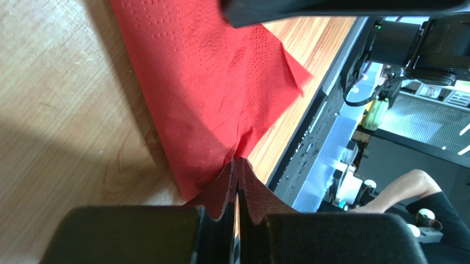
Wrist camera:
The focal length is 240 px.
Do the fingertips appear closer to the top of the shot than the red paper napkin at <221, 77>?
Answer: no
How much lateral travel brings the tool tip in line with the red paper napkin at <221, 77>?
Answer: left: 0.007m
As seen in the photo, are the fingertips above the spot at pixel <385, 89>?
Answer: no
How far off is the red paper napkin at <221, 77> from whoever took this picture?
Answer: 0.108m
